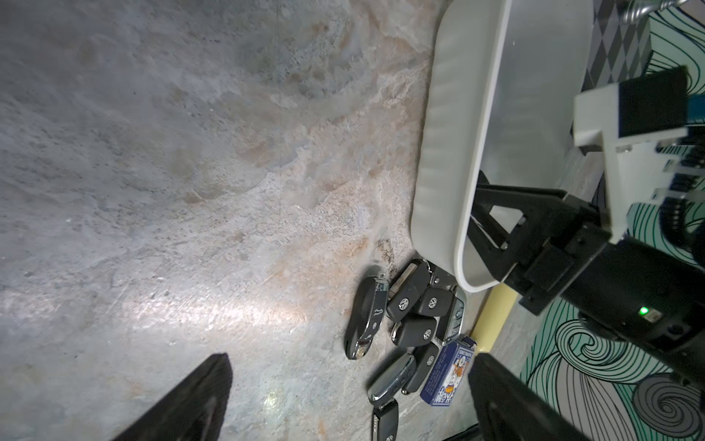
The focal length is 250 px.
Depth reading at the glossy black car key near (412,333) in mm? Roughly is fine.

275 mm

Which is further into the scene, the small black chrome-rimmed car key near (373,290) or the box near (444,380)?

the box

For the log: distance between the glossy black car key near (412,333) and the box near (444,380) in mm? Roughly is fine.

131 mm

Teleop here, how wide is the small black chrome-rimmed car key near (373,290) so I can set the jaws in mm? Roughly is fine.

29 mm

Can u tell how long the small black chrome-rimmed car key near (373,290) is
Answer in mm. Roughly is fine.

77 mm

